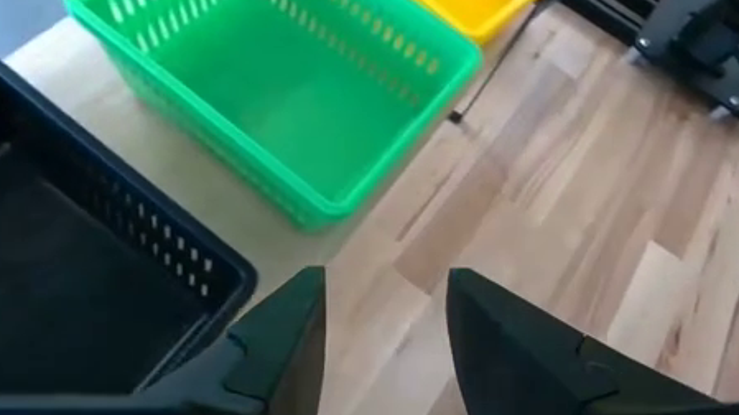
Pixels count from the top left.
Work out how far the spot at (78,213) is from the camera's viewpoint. 0.239 m or so.
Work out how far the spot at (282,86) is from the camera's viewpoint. 0.287 m or so.
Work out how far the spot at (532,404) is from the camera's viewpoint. 0.072 m or so.
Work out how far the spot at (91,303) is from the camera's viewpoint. 0.224 m or so.
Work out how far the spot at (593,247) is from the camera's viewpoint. 0.468 m or so.
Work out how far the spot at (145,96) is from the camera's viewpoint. 0.259 m or so.
